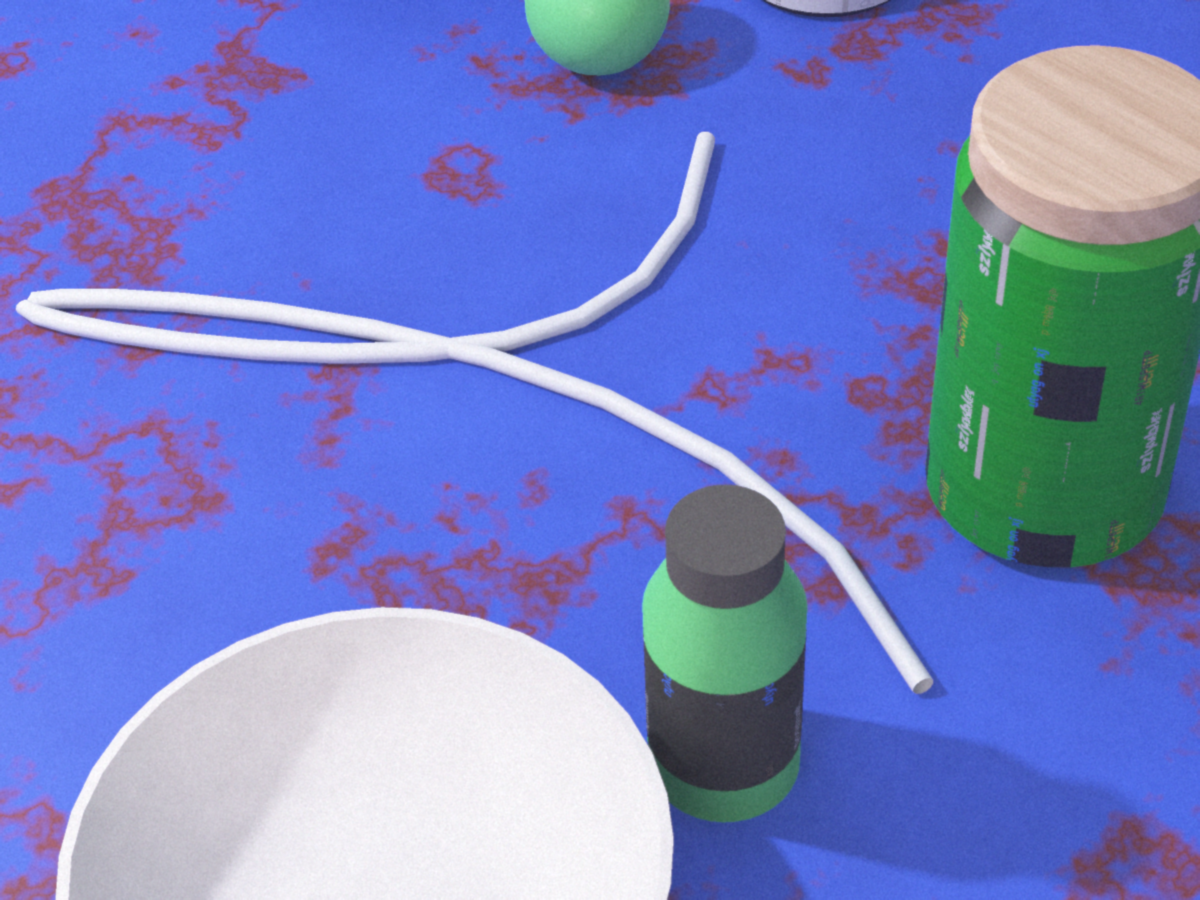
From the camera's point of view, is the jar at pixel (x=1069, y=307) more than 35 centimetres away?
Yes

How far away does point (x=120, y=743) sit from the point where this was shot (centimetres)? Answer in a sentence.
I'd say 59.5 centimetres.

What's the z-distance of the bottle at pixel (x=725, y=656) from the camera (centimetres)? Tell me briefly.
Roughly 57.4 centimetres.

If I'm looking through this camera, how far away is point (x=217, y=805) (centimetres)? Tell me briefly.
61.6 centimetres or so.

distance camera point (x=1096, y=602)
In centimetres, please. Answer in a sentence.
I'd say 67.3 centimetres.

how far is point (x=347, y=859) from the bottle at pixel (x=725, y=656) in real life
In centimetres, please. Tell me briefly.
Best guess: 12.4 centimetres.

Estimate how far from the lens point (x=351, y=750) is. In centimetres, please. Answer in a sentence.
It's 63.0 centimetres away.

